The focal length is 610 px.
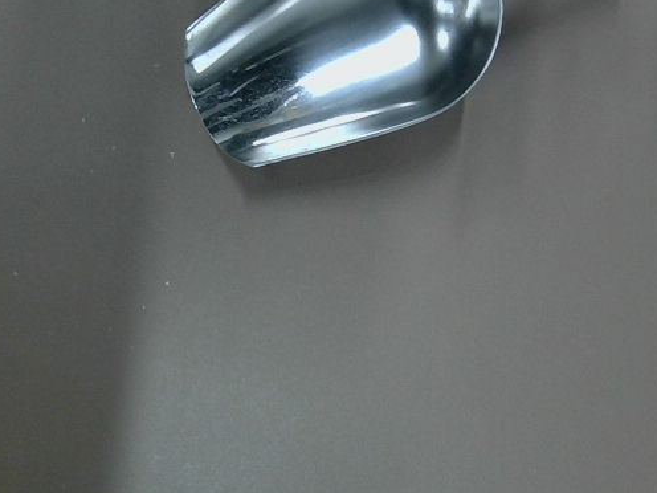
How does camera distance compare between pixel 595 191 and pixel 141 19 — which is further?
pixel 595 191

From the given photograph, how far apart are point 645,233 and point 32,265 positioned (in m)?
0.318

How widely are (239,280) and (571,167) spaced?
7.30 inches

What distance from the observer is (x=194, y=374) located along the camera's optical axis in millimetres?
312

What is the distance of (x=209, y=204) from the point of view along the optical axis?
0.306 metres

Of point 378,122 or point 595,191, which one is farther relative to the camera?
point 595,191

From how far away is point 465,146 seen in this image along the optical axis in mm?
317

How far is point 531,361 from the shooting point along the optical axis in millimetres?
330

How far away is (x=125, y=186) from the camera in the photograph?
11.86 inches

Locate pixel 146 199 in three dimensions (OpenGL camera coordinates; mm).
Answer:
(-89, 23, -303)

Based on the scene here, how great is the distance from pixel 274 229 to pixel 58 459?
154 mm

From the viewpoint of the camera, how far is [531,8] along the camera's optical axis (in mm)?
314

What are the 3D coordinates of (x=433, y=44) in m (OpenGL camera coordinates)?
(0.050, 0.095, -0.284)

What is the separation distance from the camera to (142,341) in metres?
0.308

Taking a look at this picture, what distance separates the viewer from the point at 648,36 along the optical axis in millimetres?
322

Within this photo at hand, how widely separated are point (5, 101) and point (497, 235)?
0.826 feet

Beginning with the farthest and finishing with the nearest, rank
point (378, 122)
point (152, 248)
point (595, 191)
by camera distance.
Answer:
1. point (595, 191)
2. point (152, 248)
3. point (378, 122)

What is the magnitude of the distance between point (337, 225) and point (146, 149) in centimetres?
10.1

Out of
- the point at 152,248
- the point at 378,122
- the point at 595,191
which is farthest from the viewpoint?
the point at 595,191

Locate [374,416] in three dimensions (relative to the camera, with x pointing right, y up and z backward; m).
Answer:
(0.024, -0.089, -0.323)

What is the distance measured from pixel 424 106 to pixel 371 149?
0.041m

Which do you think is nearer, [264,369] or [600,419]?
[264,369]

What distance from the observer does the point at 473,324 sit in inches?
12.79
